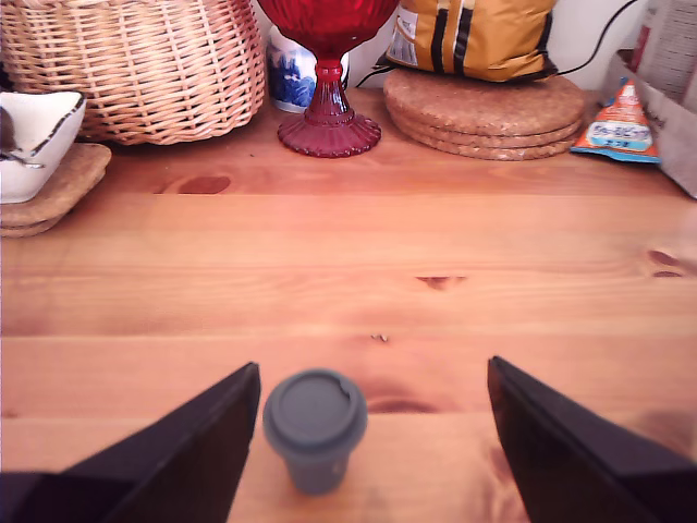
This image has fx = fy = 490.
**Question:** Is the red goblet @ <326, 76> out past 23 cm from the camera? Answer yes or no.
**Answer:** Yes

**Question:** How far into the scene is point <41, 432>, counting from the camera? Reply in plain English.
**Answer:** From the viewpoint of this photo, point <41, 432> is 22.6 cm away.

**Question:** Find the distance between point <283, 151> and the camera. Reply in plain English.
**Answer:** The distance between the lens and point <283, 151> is 46.5 cm.

